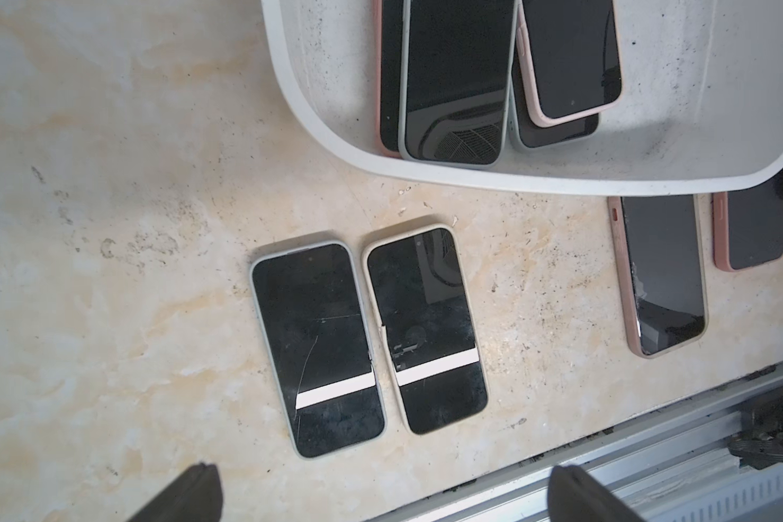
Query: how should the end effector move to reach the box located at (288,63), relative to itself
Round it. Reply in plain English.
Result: Approximately 4 cm to the left, 9 cm up and 13 cm forward.
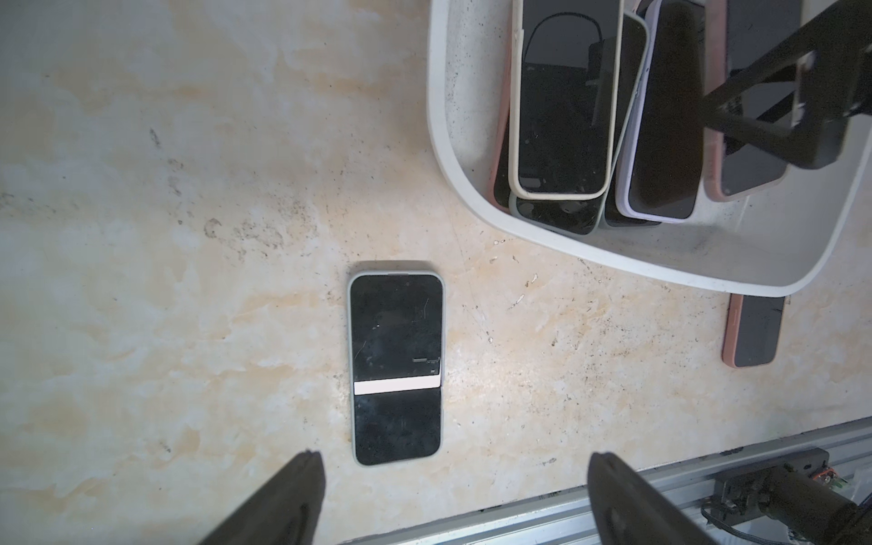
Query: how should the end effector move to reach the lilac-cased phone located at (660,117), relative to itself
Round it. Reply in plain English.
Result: Approximately 16 cm to the right, 9 cm up and 19 cm forward.
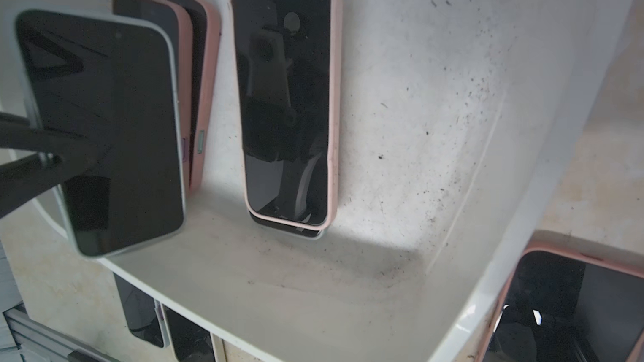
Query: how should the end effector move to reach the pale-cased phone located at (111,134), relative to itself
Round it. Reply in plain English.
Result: Approximately 15 cm to the left, 4 cm up and 11 cm forward.
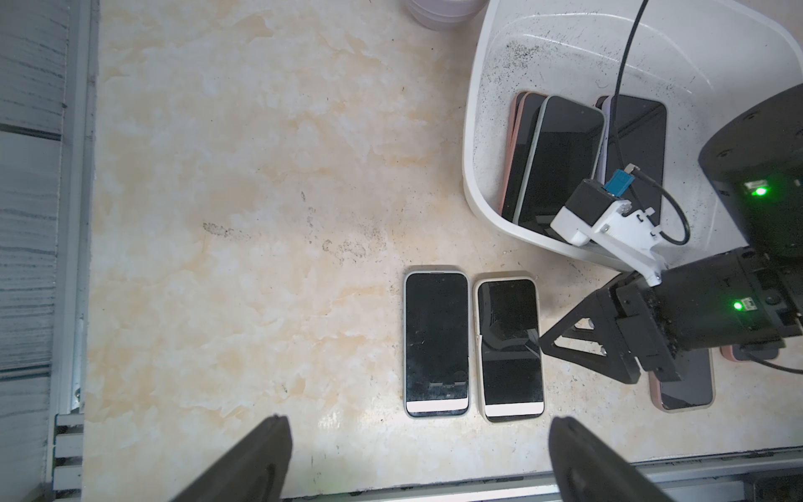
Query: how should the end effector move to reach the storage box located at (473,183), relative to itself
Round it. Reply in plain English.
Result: Approximately 6 cm to the right, 3 cm up and 19 cm forward.
